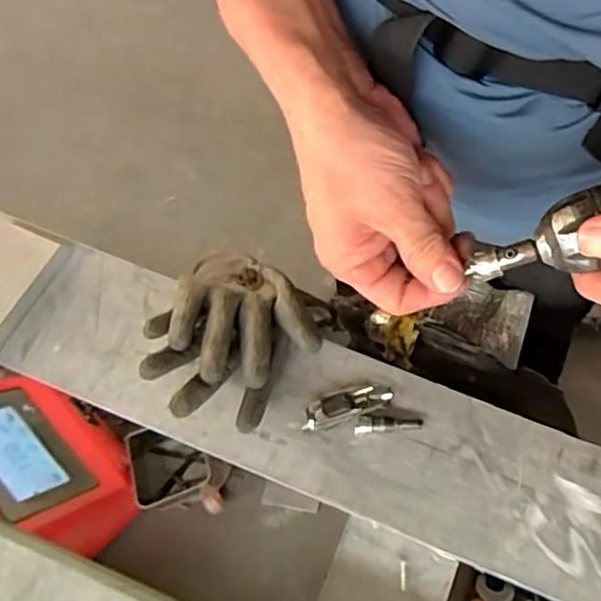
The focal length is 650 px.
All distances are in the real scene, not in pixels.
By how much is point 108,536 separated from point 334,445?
0.74 metres

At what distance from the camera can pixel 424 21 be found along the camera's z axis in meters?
0.29

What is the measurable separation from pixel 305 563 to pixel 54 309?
0.75 meters

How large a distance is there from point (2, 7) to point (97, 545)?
1182 mm

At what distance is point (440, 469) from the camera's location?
1.756 ft

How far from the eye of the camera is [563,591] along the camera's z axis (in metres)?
0.50

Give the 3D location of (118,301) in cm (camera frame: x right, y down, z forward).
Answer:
(-15.5, -0.5, 62.4)

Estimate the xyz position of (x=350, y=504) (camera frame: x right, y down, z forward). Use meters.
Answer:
(0.045, 0.157, 0.538)

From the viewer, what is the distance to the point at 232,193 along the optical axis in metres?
1.41

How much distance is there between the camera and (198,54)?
5.011ft

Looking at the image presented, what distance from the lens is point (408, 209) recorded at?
0.30m

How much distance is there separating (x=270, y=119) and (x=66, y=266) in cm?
90.5

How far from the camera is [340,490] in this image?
54.3 centimetres

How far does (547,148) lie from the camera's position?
32.9 centimetres

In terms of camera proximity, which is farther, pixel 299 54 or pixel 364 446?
pixel 364 446

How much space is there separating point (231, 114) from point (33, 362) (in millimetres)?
983

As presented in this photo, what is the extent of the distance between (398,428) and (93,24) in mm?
1380

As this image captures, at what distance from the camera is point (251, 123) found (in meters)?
1.46

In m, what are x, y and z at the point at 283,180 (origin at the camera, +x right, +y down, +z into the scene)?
(-0.028, -0.262, 1.381)
